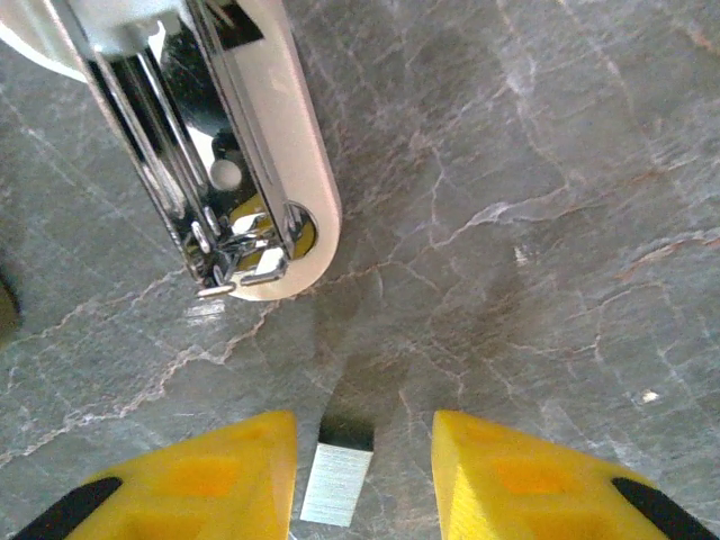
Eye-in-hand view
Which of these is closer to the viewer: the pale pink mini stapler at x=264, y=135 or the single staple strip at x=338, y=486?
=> The pale pink mini stapler.
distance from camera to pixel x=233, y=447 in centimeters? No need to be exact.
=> Approx. 7 cm.
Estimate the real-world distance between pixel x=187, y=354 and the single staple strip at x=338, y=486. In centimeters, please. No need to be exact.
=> Approx. 5 cm.
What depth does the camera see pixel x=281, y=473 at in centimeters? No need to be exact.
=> Approx. 8 cm.
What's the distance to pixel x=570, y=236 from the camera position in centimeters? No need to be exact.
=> Approx. 8 cm.
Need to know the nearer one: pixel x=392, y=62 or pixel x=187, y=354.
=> Pixel x=392, y=62.
